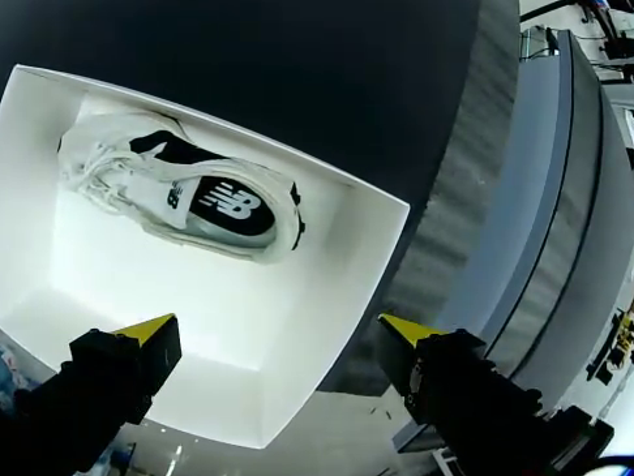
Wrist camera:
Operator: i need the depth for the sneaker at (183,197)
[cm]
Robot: About 20.5 cm.
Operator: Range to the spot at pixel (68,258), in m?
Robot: Roughly 0.273 m from the viewpoint.
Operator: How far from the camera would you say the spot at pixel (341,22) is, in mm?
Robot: About 269 mm.
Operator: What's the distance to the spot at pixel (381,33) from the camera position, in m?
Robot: Roughly 0.281 m from the viewpoint.
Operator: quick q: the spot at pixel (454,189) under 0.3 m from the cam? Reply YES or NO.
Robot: NO
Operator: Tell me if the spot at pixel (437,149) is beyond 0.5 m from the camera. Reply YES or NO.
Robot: NO
